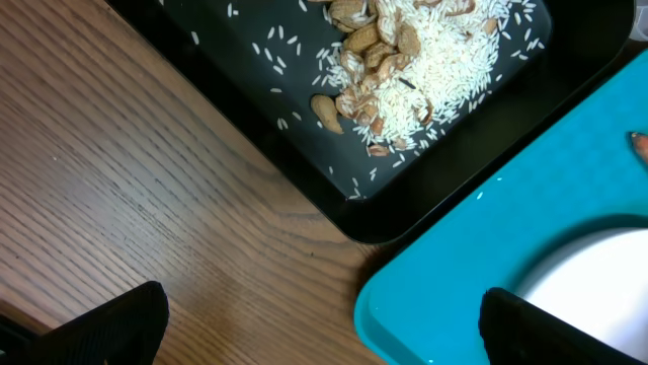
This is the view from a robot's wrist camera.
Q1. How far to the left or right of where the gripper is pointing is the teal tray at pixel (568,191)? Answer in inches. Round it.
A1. right by 7 inches

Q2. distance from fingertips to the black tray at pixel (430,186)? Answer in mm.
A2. around 127 millimeters

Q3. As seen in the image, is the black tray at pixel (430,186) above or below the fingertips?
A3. above

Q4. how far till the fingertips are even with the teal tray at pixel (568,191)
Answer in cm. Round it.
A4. around 14 centimeters

